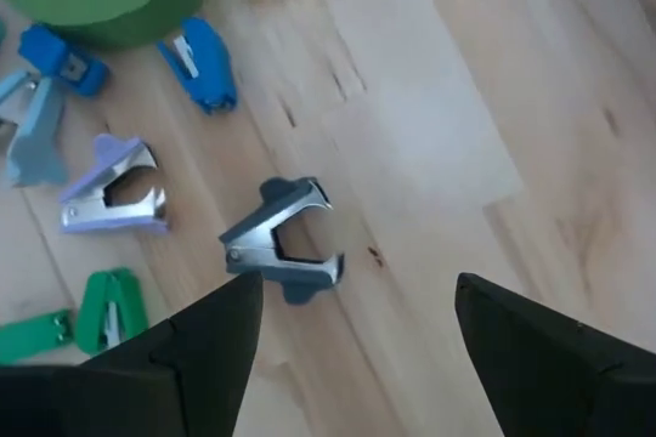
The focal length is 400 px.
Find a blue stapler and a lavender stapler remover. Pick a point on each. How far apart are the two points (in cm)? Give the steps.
Blue stapler: at (203, 56), depth ≈ 17.0 cm
Lavender stapler remover: at (99, 213), depth ≈ 17.8 cm
Difference in the image plane ≈ 8.4 cm
Depth difference = 17.8 - 17.0 = 0.8 cm
Straight-line distance = √(difference in the image plane² + depth difference²) = √(8.4² + 0.8²) = 8.4 cm
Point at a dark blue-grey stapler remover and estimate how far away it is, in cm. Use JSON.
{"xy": [255, 239], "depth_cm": 17.0}
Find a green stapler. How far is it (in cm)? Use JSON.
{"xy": [57, 324], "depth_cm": 18.5}
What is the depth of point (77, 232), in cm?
19.4
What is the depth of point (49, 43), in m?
0.170
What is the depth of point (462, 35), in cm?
17.5
